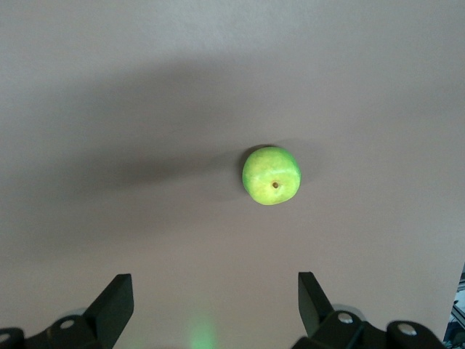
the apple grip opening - 7.9 centimetres
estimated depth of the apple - 37.8 centimetres
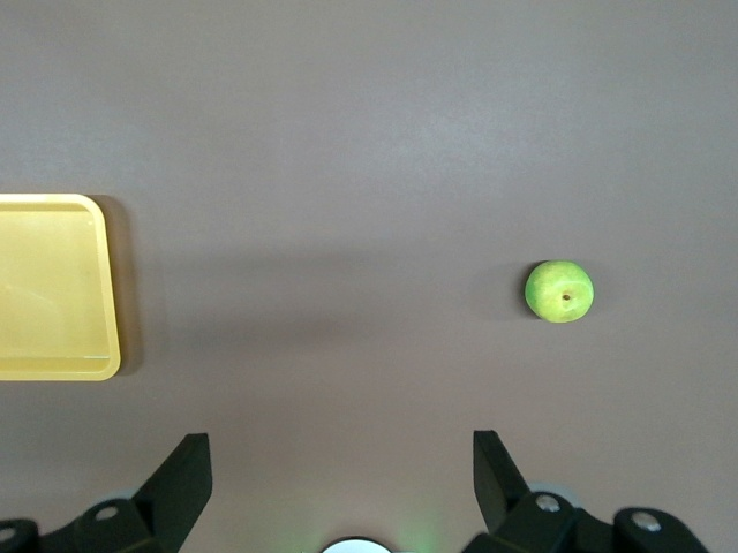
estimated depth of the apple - 55.8 centimetres
